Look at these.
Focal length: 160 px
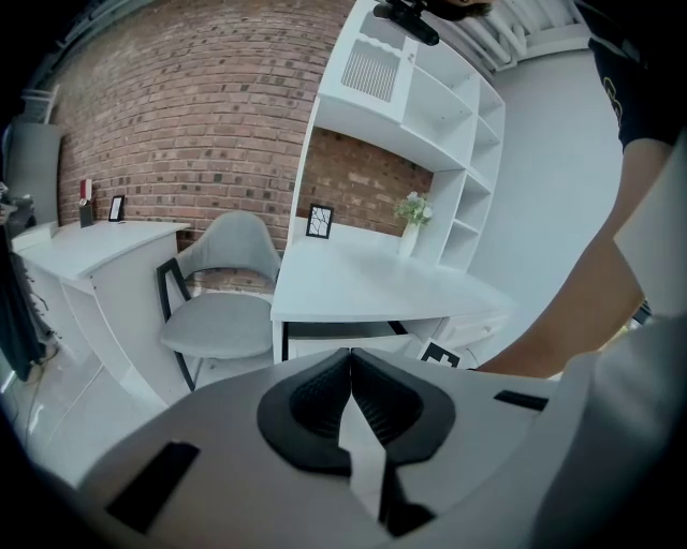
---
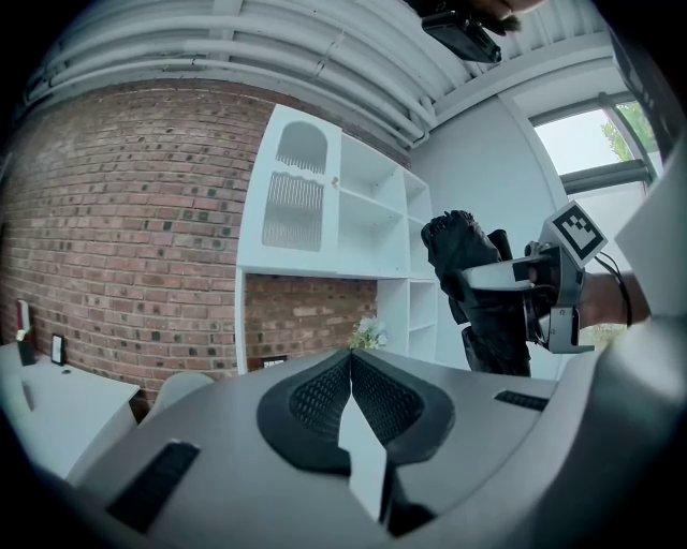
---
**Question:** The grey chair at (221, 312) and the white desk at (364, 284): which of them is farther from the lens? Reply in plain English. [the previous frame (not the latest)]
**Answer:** The grey chair, by depth.

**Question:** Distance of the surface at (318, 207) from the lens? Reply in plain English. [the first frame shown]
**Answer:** Close to 699 millimeters.

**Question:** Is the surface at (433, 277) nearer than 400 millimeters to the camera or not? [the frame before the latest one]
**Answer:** No

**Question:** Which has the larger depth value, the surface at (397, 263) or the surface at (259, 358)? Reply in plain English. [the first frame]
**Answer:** The surface at (397, 263) is more distant.

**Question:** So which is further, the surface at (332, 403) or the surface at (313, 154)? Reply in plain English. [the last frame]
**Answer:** The more distant is the surface at (313, 154).

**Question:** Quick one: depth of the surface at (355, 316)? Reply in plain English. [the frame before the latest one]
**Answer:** About 264 millimeters from the camera.

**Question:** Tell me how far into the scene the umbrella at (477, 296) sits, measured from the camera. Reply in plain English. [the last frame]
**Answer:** Around 142 millimeters.

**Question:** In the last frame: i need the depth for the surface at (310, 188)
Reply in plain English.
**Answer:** About 499 millimeters.

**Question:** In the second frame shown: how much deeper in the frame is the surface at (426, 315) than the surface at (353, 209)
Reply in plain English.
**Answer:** Roughly 191 millimeters.

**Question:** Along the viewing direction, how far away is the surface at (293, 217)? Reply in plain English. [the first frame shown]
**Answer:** It's roughly 497 millimeters from the lens.

